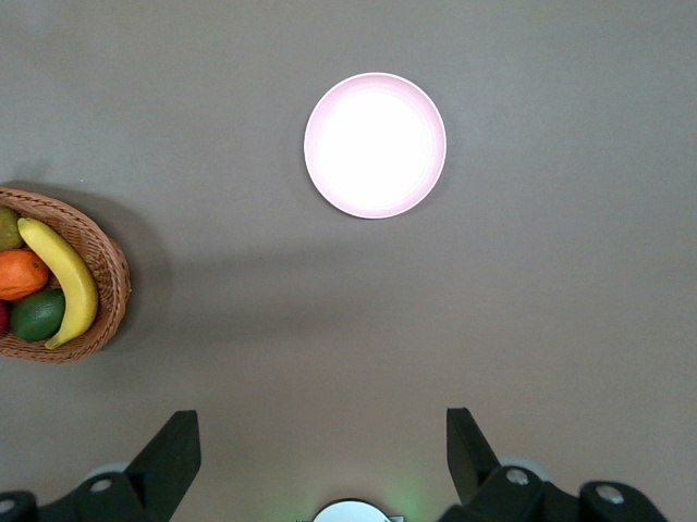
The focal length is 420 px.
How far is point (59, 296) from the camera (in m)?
0.611
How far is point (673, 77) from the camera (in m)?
0.576
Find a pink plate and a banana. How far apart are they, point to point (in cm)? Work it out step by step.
Pink plate: at (375, 144), depth ≈ 59.3 cm
Banana: at (61, 278), depth ≈ 59.9 cm
Difference in the image plane ≈ 48.8 cm
Depth difference = 59.9 − 59.3 = 0.6 cm
Straight-line distance = √(difference in the image plane² + depth difference²) = √(48.8² + 0.6²) = 48.8 cm
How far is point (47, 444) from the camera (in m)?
0.711
